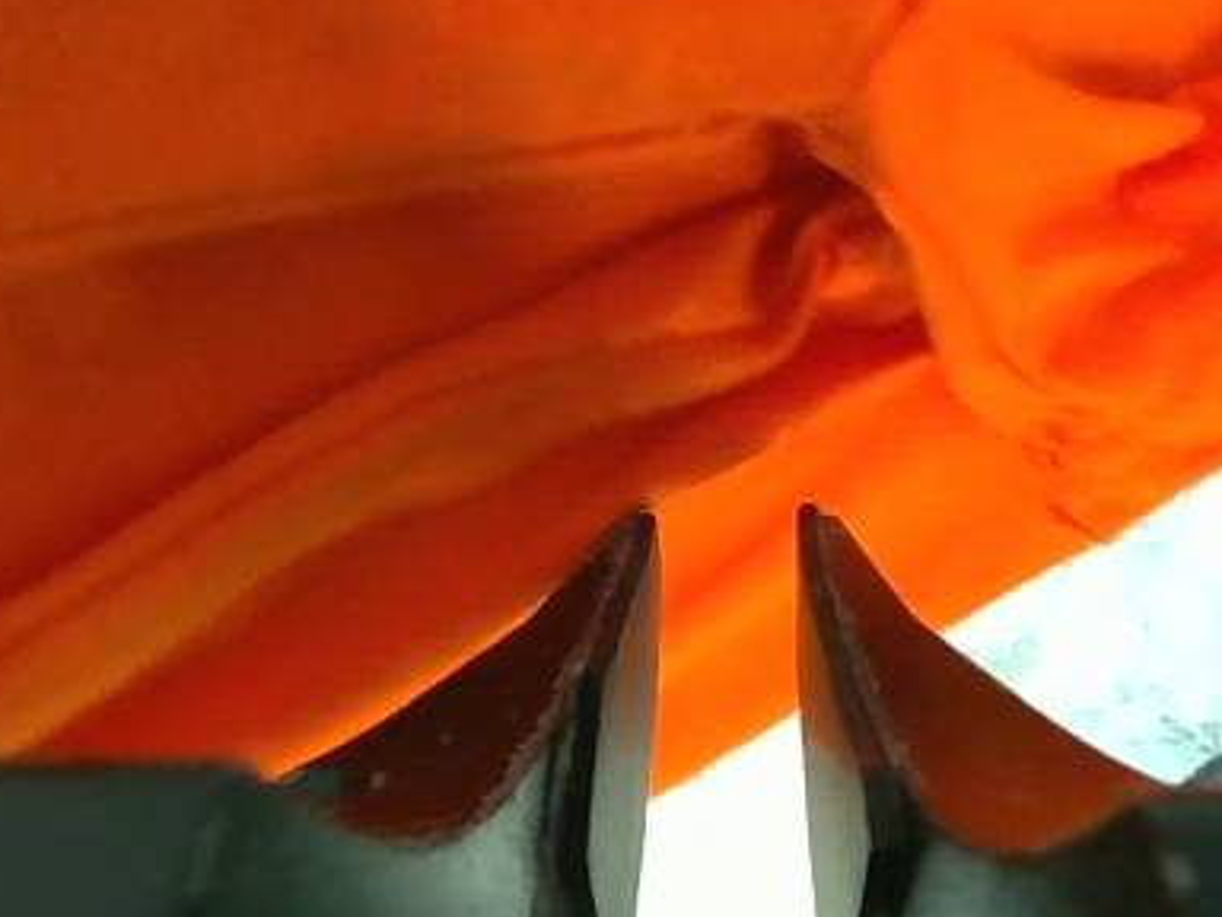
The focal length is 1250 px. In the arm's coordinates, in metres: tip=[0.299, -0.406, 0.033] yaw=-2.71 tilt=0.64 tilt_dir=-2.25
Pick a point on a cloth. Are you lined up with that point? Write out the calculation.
Cloth: at (345, 109)
Where the gripper would land if lowered vertically: (675, 504)
Offset right in the image ~ -0.033 m
Offset up in the image ~ 0.060 m
Image right, in the arm's axes = (cos(yaw), sin(yaw)) = (cos(-2.71), sin(-2.71)) = (-0.908, -0.418)
Image up, in the arm's axes = (-sin(yaw), cos(yaw)) = (0.418, -0.908)
Move = offset right * image right + offset up * image up = -0.033 * (-0.908, -0.418) + 0.060 * (0.418, -0.908) = (0.055, -0.041) m
Goal = tip + move = (0.299, -0.406) + (0.055, -0.041) = (0.354, -0.447) m
Length of the move = sqrt(0.055**2 + (-0.041)**2) = 0.069 m
Lined up (within 0.02 m)? 0.069 >= 0.02, so no
